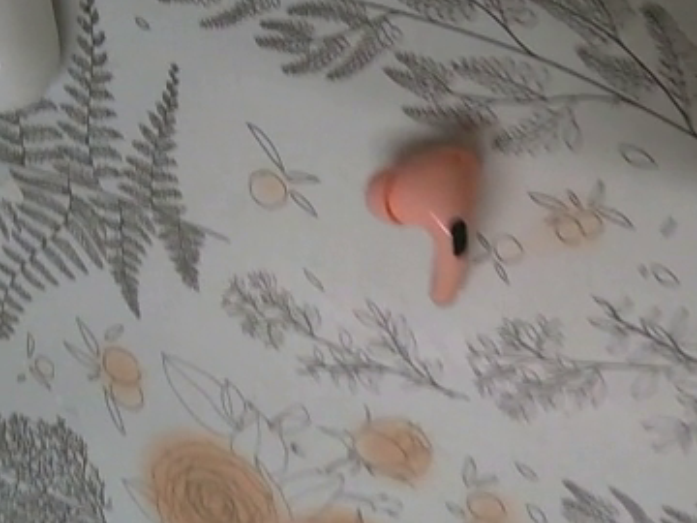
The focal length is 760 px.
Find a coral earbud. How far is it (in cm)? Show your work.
Position in the image: (430, 190)
Opposite edges: (374, 213), (470, 228)
Apparent span = √((470 − 374)² + (228 − 213)²) = 97 px
Physical span ≈ 1.9 cm
Depth = focal length × physical span ÷ apparent span = 760 × 1.9 ÷ 97 = 14.9 cm
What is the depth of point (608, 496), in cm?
16.8
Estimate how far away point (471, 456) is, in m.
0.173
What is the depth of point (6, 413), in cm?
20.9
